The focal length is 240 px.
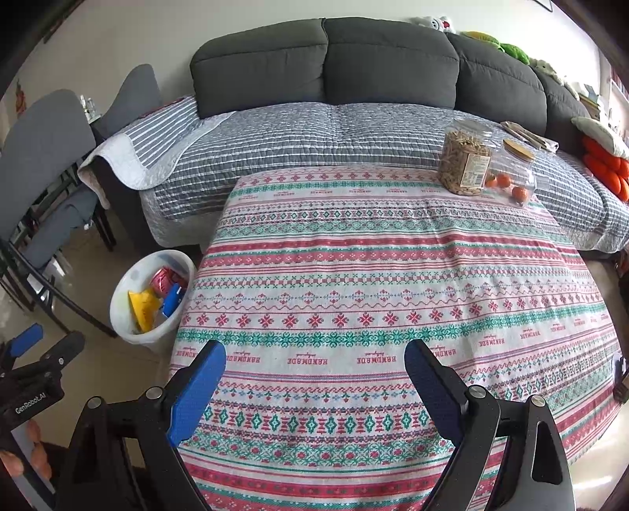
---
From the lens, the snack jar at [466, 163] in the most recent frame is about 13.8 inches away.
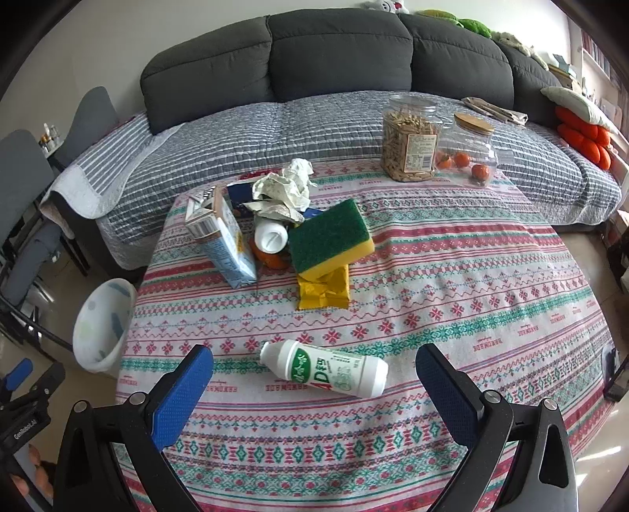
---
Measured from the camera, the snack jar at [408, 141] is 12.9 inches away.
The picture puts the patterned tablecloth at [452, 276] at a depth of 10.3 inches.
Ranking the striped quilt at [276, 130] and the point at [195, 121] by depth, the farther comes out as the point at [195, 121].
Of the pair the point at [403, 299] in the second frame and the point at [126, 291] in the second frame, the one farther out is the point at [126, 291] in the second frame.
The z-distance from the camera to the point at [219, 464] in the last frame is 6.4 inches.
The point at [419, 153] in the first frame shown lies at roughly 18.3 inches from the camera.
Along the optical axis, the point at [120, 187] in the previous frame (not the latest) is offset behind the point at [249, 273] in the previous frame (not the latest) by 8.1 inches.
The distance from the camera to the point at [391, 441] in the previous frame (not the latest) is 7.0 inches.
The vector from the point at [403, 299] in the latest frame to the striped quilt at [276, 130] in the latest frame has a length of 20.7 inches.
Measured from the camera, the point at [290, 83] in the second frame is 27.0 inches away.
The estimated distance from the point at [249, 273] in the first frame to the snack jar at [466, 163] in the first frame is 16.6 inches.
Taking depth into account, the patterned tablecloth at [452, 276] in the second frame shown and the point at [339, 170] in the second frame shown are 11.1 inches apart.
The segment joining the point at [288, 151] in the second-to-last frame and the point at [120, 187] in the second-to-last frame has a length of 21.3 inches.
